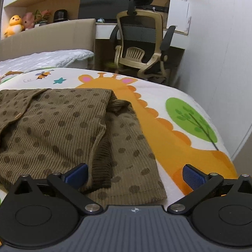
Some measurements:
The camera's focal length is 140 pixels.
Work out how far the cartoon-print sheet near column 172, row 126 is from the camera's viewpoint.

I'd estimate 24.5 cm.

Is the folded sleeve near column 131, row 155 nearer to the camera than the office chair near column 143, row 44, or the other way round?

The closer one is the folded sleeve.

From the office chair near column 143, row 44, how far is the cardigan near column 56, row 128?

126.1 cm or so.

